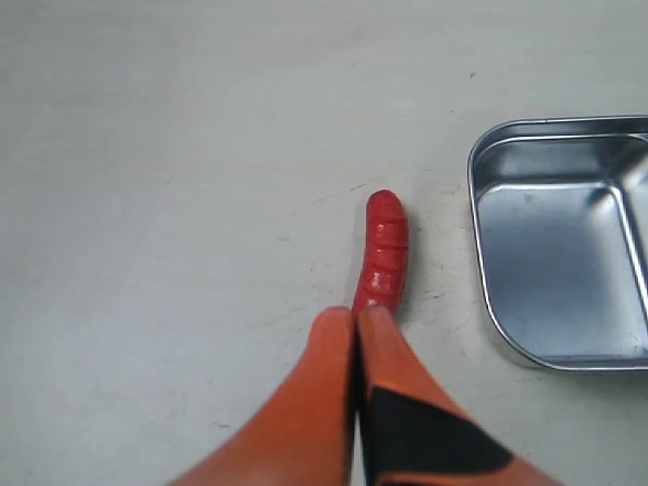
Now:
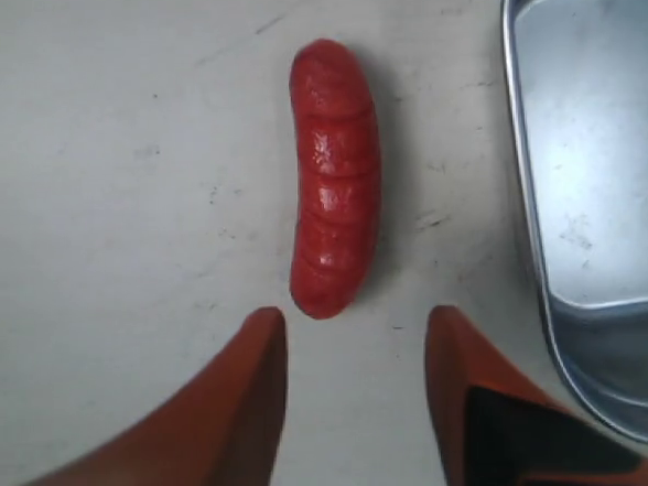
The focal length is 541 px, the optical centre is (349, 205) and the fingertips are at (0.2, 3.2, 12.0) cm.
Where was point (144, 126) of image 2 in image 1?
[283, 226]
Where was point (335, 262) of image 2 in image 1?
[381, 288]
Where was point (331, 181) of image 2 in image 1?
[383, 248]
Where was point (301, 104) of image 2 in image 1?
[372, 212]
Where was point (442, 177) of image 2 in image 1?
[441, 272]
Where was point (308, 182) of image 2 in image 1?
[370, 249]
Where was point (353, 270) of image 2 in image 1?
[390, 296]
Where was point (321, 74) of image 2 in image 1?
[384, 200]
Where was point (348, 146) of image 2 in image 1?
[394, 233]
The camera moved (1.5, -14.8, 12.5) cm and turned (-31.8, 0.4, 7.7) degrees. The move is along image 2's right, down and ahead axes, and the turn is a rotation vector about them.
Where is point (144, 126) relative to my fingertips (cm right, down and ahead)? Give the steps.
In image 1: (283, 226)
Lens distortion: small
Corrected for the turn = (283, 226) rotated by (31.8, -0.4, -7.7) degrees = (251, -90)
Shift in y = -90 - 126 = -216 px
Pixels from centre = -90 - 205 = -295 px
Depth = (focal length * move down - pixels from centre * move ahead) / shift = (541 * (-14.8) - (-295) * 12.5) / (-216) = (-8006.8 - (-3687.5)) / (-216) = -4319.3 / (-216) = 20.0 cm
Right of the camera = (x - centre x) * depth / focal length = (144 - 349) * 20.0 / 541 = -7.6 cm
Down from the camera = (y - centre y) * depth / focal length = (126 - 205) * 20.0 / 541 = -2.9 cm
From the fingertips = (right, down, depth) - fingertips = (-7.6, -2.9, 20.0) - (0.2, 3.2, 12.0) = (-7.8, -6.1, 8.0) cm
Would the fingertips close on that exact spot? no
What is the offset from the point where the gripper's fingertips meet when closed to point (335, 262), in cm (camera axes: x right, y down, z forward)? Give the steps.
In image 1: (381, 288)
Lens distortion: small
Corrected for the turn = (381, 288) rotated by (31.8, -0.4, -7.7) degrees = (369, -30)
Shift in y = -30 - 262 = -292 px
Pixels from centre = -30 - 205 = -235 px
Depth = (focal length * move down - pixels from centre * move ahead) / shift = (541 * (-14.8) - (-235) * 12.5) / (-292) = (-8006.8 - (-2937.5)) / (-292) = -5069.3 / (-292) = 17.4 cm
Right of the camera = (x - centre x) * depth / focal length = (335 - 349) * 17.4 / 541 = -0.5 cm
Down from the camera = (y - centre y) * depth / focal length = (262 - 205) * 17.4 / 541 = 1.8 cm
From the fingertips = (right, down, depth) - fingertips = (-0.5, 1.8, 17.4) - (0.2, 3.2, 12.0) = (-0.7, -1.4, 5.4) cm
Would the fingertips close on that exact spot? no
